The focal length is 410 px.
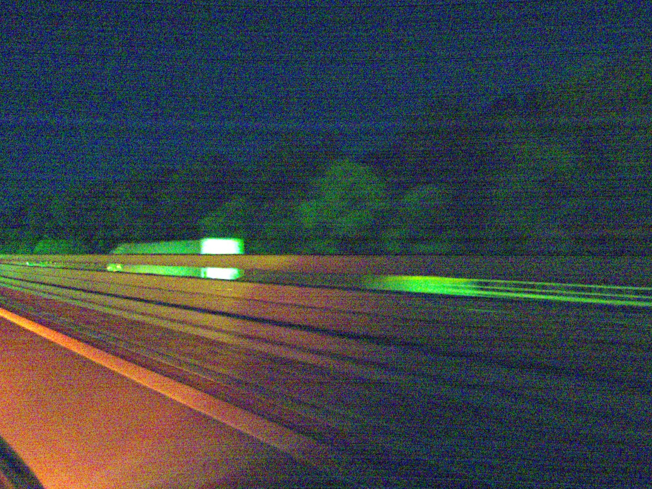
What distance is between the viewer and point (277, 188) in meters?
56.3

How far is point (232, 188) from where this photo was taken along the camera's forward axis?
70511 millimetres

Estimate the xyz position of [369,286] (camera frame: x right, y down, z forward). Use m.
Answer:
(0.37, 0.35, 3.49)

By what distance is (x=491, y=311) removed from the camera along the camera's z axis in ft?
8.77

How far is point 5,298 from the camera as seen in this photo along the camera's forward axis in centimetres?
1278

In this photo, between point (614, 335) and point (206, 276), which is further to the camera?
point (206, 276)

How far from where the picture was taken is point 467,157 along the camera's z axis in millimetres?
42216

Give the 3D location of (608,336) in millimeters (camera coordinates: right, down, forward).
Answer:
(1562, 493, 2273)

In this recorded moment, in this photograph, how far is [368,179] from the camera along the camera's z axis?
3791cm

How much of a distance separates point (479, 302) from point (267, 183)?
174ft

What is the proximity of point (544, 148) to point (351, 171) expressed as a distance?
16565 millimetres

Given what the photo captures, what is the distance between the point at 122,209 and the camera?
250 feet

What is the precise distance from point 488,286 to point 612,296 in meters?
0.95

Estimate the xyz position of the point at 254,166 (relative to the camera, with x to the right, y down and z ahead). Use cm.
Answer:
(-1058, -1125, 5960)

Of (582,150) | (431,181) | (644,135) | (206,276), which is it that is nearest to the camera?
(206,276)

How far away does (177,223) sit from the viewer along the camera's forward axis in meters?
67.7

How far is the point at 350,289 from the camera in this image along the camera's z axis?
342 centimetres

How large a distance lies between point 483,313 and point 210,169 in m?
66.5

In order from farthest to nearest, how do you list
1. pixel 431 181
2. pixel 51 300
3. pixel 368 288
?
pixel 431 181, pixel 51 300, pixel 368 288

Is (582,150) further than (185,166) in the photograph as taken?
No

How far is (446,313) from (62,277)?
28.2 feet

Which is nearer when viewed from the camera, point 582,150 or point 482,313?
point 482,313

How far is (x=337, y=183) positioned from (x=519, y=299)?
35914 mm
